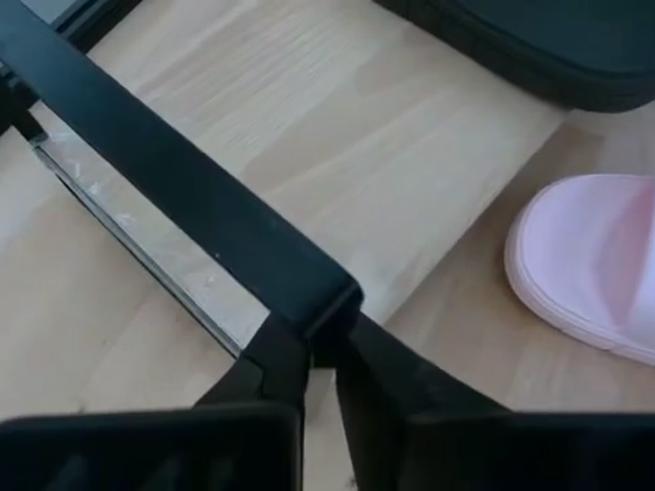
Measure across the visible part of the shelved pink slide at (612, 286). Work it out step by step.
Real size ≈ 9.6 cm
Endpoints: (612, 175), (612, 351)
Size in pixels = 351 - 175 = 176 px
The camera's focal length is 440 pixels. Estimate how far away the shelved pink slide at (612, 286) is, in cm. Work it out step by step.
Depth = focal length · real size / size in pixels = 440 · 9.6 / 176 = 24.0 cm
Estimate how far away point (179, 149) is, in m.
0.089
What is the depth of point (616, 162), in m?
0.270
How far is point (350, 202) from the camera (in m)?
0.222
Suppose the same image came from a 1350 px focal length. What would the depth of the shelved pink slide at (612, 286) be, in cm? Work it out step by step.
Depth = focal length · real size / size in pixels = 1350 · 9.6 / 176 = 73.6 cm
